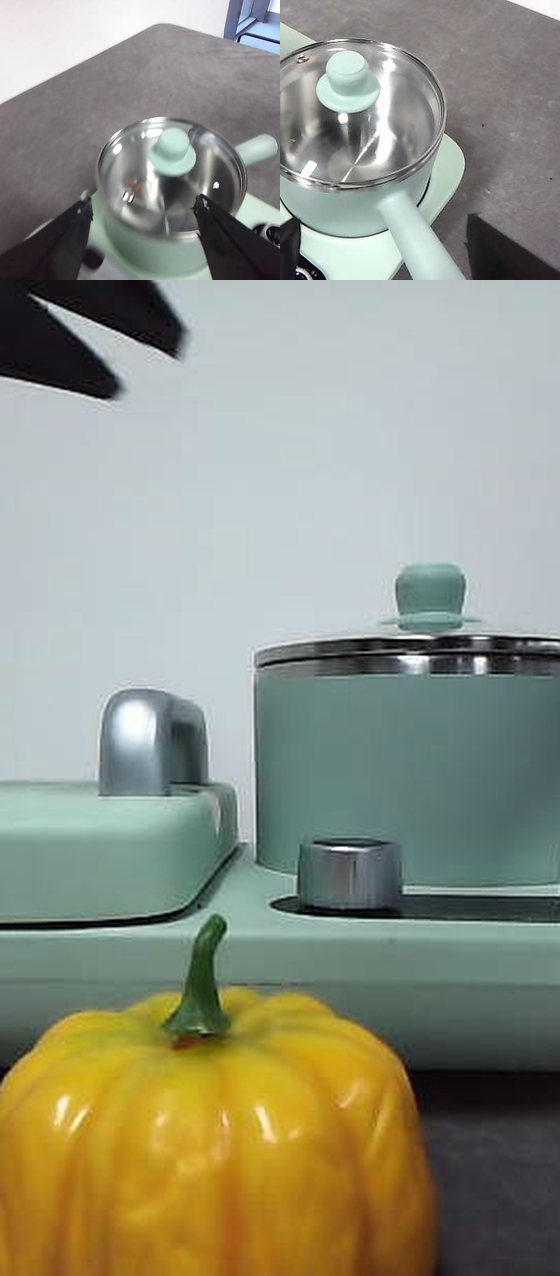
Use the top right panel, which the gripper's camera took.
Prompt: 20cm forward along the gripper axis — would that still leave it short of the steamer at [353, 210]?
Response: Nope.

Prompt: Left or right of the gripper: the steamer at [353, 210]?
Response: To grasp the steamer at [353, 210], the jaws have to slide left.

